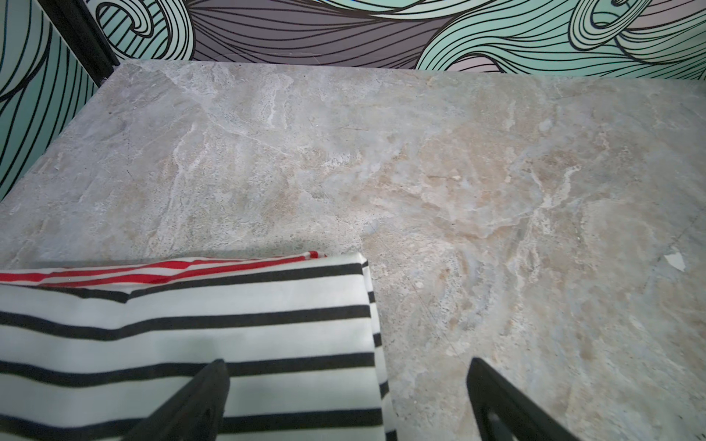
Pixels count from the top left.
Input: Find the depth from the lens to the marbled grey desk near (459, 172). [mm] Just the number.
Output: 255
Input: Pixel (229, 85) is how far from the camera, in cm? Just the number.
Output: 31.4
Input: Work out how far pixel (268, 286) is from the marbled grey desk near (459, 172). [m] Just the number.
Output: 0.216
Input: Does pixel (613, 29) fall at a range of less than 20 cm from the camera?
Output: nope
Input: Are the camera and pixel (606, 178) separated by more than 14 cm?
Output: yep
